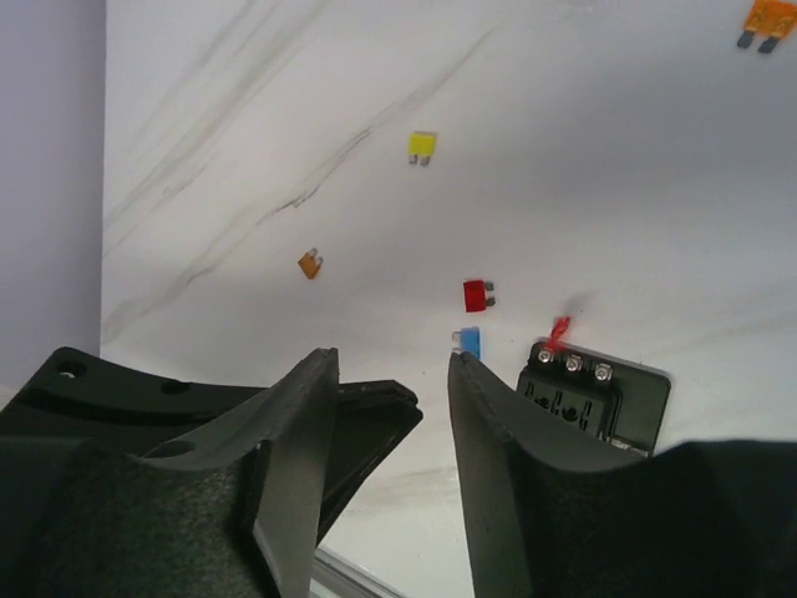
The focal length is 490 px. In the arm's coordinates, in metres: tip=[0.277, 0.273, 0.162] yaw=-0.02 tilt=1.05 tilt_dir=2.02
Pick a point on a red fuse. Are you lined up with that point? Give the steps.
Red fuse: at (480, 298)
Spot straight below the gripper: (563, 335)
Error right in the picture: about -0.049 m
Error up in the picture: about 0.021 m
Picture right, in the arm's axes = (cos(yaw), sin(yaw)) = (cos(-0.02), sin(-0.02)) = (1.000, -0.020)
Picture up, in the arm's axes = (-sin(yaw), cos(yaw)) = (0.020, 1.000)
Move = error right * picture right + error up * picture up = -0.049 * (1.000, -0.020) + 0.021 * (0.020, 1.000) = (-0.049, 0.022) m
Target = tip + move = (0.277, 0.273) + (-0.049, 0.022) = (0.228, 0.295) m
Distance to move = sqrt((-0.049)^2 + 0.022^2) = 0.054 m
Lined up (within 0.02 m)? 0.054 >= 0.02, so no
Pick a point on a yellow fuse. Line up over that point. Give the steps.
Yellow fuse: at (421, 140)
Spot straight below the gripper: (563, 335)
Error right in the picture: about -0.090 m
Error up in the picture: about 0.124 m
Picture right, in the arm's axes = (cos(yaw), sin(yaw)) = (cos(-0.02), sin(-0.02)) = (1.000, -0.020)
Picture up, in the arm's axes = (-sin(yaw), cos(yaw)) = (0.020, 1.000)
Move = error right * picture right + error up * picture up = -0.090 * (1.000, -0.020) + 0.124 * (0.020, 1.000) = (-0.088, 0.126) m
Target = tip + move = (0.277, 0.273) + (-0.088, 0.126) = (0.189, 0.399) m
Distance to move = sqrt((-0.088)^2 + 0.126^2) = 0.154 m
Lined up to begin with (within 0.02 m)? 0.154 >= 0.02, so no
